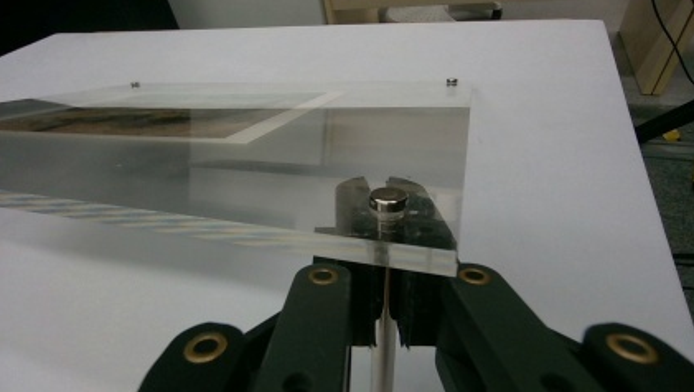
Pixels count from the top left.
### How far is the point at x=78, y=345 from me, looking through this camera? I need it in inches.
I'd say 6in.

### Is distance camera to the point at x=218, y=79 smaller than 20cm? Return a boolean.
false

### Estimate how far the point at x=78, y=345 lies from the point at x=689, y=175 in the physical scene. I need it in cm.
It comes to 146cm.

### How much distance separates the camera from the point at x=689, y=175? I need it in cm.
Estimated at 106cm.

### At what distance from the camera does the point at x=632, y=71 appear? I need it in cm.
Maybe 146cm.

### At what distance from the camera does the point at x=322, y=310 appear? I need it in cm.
Roughly 6cm.

